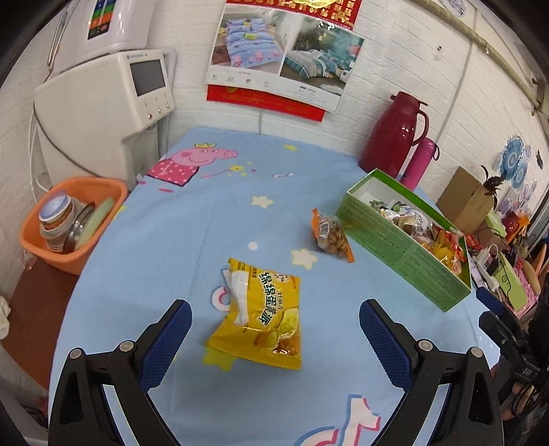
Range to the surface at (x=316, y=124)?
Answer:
approximately 636 mm
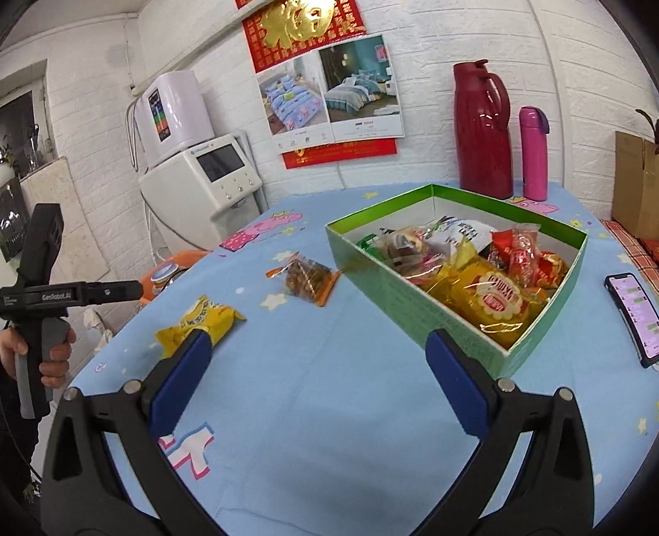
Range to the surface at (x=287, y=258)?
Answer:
approximately 473 mm
